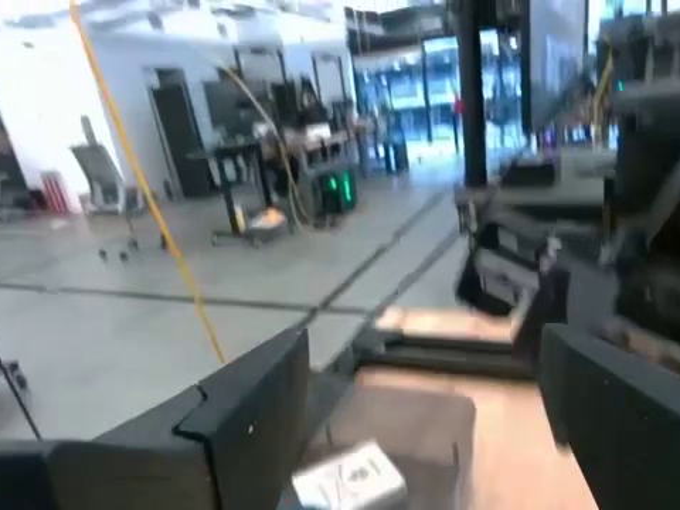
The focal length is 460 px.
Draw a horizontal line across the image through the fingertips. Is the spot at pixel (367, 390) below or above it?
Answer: In the image, the spot at pixel (367, 390) is below the fingertips.
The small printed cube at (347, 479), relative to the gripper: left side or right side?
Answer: Pretty sure it's left.
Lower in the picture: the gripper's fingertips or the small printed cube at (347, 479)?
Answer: In the picture, the small printed cube at (347, 479) appears lower than the gripper's fingertips.
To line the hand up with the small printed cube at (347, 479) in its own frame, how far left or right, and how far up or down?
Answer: Shift 1.6 in to the left and 11.2 in down.
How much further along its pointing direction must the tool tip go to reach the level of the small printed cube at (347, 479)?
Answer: The small printed cube at (347, 479): 9.3 in.
